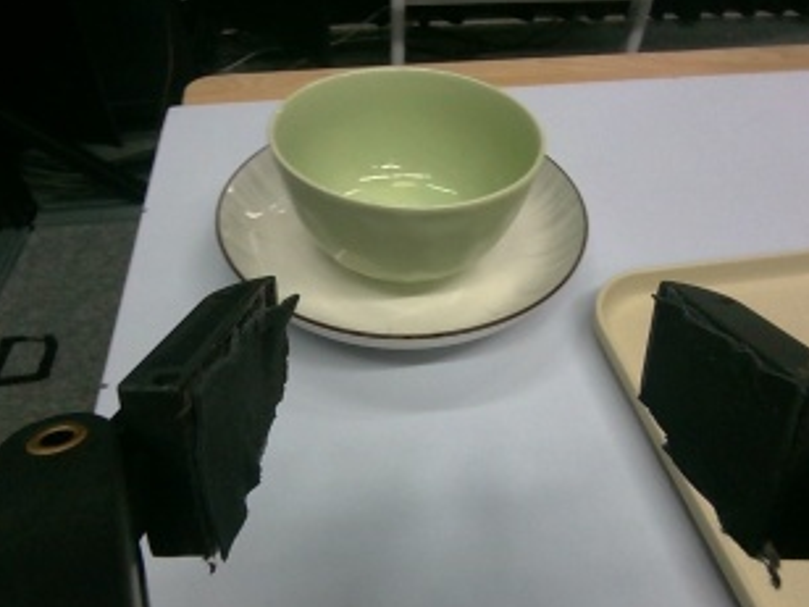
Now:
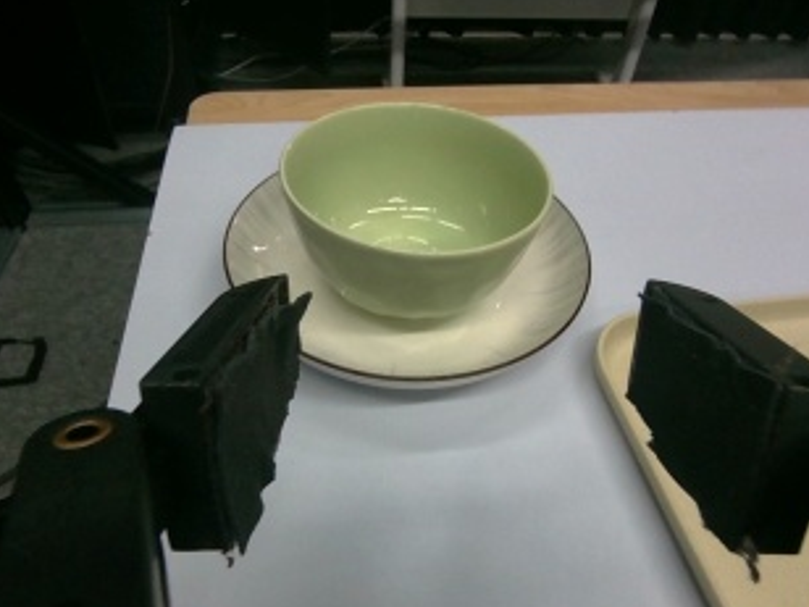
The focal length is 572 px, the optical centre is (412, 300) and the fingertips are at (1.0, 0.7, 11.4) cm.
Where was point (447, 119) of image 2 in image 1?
[437, 81]
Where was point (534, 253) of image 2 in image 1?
[530, 214]
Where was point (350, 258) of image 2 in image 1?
[342, 219]
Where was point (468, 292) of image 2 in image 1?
[464, 251]
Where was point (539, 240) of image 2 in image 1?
[536, 201]
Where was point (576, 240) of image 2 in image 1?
[573, 201]
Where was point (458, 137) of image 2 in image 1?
[448, 99]
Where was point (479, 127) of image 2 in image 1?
[469, 88]
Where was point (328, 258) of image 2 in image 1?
[320, 221]
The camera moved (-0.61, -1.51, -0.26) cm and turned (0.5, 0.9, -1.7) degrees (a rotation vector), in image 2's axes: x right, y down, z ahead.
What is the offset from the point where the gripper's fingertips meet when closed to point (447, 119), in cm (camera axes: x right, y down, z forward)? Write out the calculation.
Same point in image 1: (437, 81)
Lens distortion: small
Corrected for the turn = (437, 81) rotated by (-0.5, -0.9, 1.7) degrees = (434, 88)
Shift in y = 88 - 119 = -31 px
Pixels from centre = 88 - 300 = -212 px
Depth = (focal length × move down - pixels from centre × move ahead) / shift = (572 × (-1.51) - (-212) × (-0.26)) / (-31) = (-863.72 - 55.12) / (-31) = -918.84 / (-31) = 29.6 cm
Right of the camera = (x - centre x) × depth / focal length = (447 - 412) × 29.6 / 572 = 1.8 cm
Down from the camera = (y - centre y) × depth / focal length = (119 - 300) × 29.6 / 572 = -9.4 cm
Offset = (right, down, depth) - fingertips = (1.8, -9.4, 29.6) - (1.0, 0.7, 11.4) = (0.8, -10.1, 18.2) cm
Between the fingers? no
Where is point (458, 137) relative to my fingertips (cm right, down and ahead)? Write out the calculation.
Same point in image 1: (448, 99)
Lens distortion: small
Corrected for the turn = (448, 99) rotated by (-0.5, -0.9, 1.7) degrees = (445, 106)
Shift in y = 106 - 137 = -31 px
Pixels from centre = 106 - 300 = -194 px
Depth = (focal length × move down - pixels from centre × move ahead) / shift = (572 × (-1.51) - (-194) × (-0.26)) / (-31) = (-863.72 - 50.44) / (-31) = -914.16 / (-31) = 29.5 cm
Right of the camera = (x - centre x) × depth / focal length = (458 - 412) × 29.5 / 572 = 2.4 cm
Down from the camera = (y - centre y) × depth / focal length = (137 - 300) × 29.5 / 572 = -8.4 cm
Offset = (right, down, depth) - fingertips = (2.4, -8.4, 29.5) - (1.0, 0.7, 11.4) = (1.4, -9.1, 18.1) cm
Between the fingers? no
